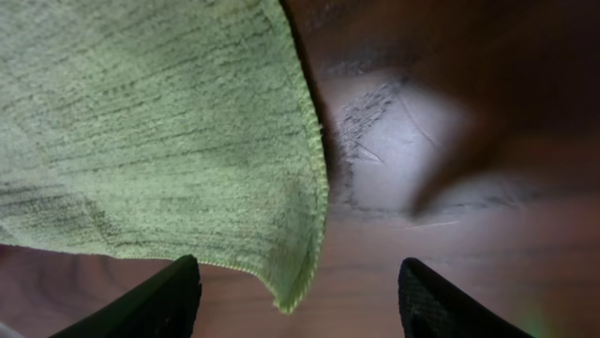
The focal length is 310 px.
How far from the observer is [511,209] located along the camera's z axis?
8.8 centimetres

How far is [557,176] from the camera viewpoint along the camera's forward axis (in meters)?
0.08

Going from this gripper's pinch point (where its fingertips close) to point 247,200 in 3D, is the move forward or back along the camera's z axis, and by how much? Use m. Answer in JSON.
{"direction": "forward", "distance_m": 0.029}

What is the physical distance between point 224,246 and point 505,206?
0.12 meters

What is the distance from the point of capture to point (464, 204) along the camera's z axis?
0.09 meters

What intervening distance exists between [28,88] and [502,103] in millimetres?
175

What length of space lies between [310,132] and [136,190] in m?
0.10

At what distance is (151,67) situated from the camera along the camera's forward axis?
100 millimetres

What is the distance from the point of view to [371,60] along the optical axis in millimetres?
76

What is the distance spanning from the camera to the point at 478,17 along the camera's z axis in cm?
6.4

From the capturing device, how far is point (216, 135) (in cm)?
10.8

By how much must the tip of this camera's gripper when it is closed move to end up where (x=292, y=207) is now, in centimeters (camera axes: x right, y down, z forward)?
(-0.1, -2.0, 2.1)

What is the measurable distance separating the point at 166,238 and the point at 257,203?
2.93 inches

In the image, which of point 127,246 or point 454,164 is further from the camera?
point 127,246

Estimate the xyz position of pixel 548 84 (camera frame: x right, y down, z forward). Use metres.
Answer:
(0.056, -0.018, 0.067)

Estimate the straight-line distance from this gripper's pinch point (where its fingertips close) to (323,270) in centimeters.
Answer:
4.7

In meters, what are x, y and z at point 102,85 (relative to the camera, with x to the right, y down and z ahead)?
(-0.073, -0.031, 0.113)

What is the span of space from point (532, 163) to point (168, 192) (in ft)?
0.45

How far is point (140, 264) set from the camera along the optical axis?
0.688 feet

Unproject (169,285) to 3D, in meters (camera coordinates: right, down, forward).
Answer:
(-0.031, 0.029, 0.074)

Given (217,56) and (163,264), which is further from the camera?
(163,264)

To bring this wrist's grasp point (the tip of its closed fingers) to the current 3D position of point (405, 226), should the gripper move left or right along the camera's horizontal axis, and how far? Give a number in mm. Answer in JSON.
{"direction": "right", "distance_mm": 38}

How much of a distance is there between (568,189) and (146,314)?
0.11 m

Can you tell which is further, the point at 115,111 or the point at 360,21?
the point at 115,111

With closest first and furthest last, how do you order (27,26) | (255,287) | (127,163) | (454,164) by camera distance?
(454,164) < (27,26) < (127,163) < (255,287)

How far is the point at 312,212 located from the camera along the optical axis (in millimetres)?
111

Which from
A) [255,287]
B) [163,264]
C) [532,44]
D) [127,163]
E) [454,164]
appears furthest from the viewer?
[163,264]
